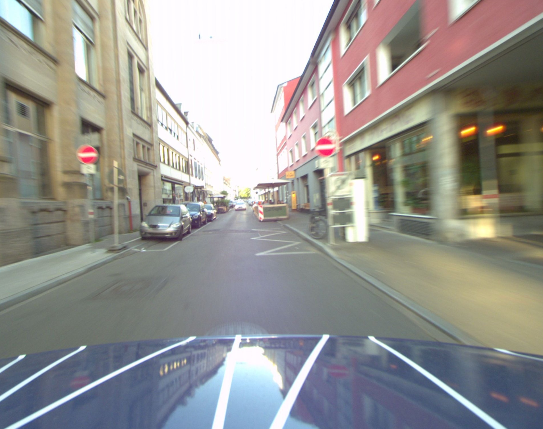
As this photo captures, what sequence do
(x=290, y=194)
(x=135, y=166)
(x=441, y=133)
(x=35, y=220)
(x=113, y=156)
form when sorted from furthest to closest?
(x=290, y=194)
(x=135, y=166)
(x=113, y=156)
(x=35, y=220)
(x=441, y=133)

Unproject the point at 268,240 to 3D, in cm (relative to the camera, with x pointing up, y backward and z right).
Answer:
(-105, -1085, -22)

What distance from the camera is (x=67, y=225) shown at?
28.8 ft

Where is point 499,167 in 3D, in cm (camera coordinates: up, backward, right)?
(217, -1319, 1019)

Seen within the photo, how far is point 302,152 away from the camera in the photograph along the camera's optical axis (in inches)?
855

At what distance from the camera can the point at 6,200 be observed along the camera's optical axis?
595 centimetres

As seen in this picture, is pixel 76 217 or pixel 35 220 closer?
pixel 35 220

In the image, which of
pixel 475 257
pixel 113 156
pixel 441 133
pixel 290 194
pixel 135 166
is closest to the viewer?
pixel 475 257

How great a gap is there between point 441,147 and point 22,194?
1248cm

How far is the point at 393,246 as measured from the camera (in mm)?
7820

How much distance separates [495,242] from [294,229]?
757 centimetres

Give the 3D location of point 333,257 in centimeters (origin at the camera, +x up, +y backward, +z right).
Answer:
(-113, -712, 157)

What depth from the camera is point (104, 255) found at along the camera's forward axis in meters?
8.05

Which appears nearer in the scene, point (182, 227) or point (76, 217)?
point (76, 217)

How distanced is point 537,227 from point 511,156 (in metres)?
7.96

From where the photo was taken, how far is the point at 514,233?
715 cm

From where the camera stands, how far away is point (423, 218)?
7961 millimetres

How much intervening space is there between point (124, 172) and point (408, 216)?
12802mm

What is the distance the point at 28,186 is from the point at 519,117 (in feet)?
47.3

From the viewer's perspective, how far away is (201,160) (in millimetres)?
39267

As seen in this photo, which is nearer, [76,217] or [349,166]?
[76,217]

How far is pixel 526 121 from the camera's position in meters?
7.22

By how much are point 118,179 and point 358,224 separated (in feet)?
25.2
